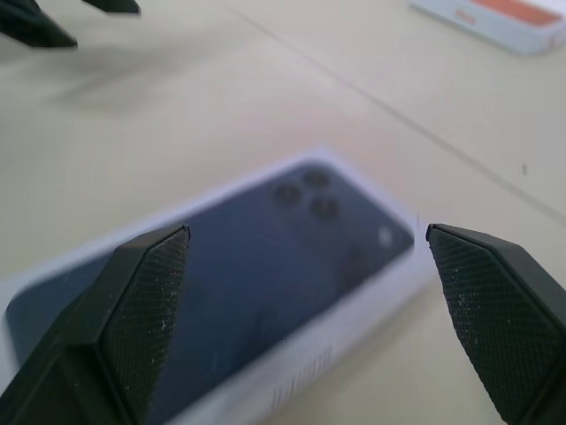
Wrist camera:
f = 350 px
* **camera depth of the surface at (292, 187):** 18.2cm
* **the surface at (272, 411) compared to the surface at (180, 249), nearer:** the surface at (180, 249)
* **sensor-to-surface at (336, 304) distance:** 13.6cm
* **point-to-point distance the surface at (336, 304)–the surface at (292, 187):** 6.9cm
* **the surface at (281, 387) camera distance:** 11.8cm
